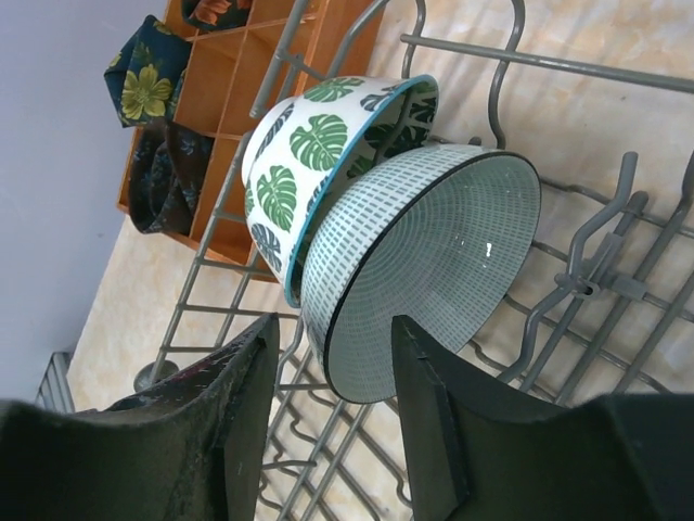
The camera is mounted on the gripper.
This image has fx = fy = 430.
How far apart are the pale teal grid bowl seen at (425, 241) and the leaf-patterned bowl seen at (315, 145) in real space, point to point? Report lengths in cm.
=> The estimated distance from the leaf-patterned bowl seen at (315, 145) to the pale teal grid bowl seen at (425, 241) is 6.9 centimetres.
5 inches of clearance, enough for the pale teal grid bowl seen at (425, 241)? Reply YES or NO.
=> YES.
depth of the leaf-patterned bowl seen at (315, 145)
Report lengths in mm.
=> Seen from the camera, the leaf-patterned bowl seen at (315, 145) lies at a depth of 153 millimetres.
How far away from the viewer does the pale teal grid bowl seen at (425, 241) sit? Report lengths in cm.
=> Measured from the camera, the pale teal grid bowl seen at (425, 241) is 19.2 centimetres away.
